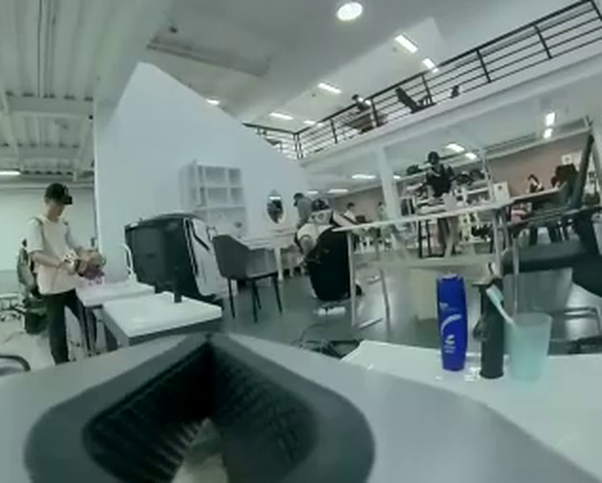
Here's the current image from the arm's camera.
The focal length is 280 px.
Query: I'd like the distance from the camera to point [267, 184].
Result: about 4.70 metres
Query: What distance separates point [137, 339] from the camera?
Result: about 0.91 metres
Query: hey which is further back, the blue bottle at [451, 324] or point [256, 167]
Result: point [256, 167]
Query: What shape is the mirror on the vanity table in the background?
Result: Round or oval
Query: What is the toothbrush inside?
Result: A translucent pale green cup
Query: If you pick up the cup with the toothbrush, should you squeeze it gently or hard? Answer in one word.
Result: Gently
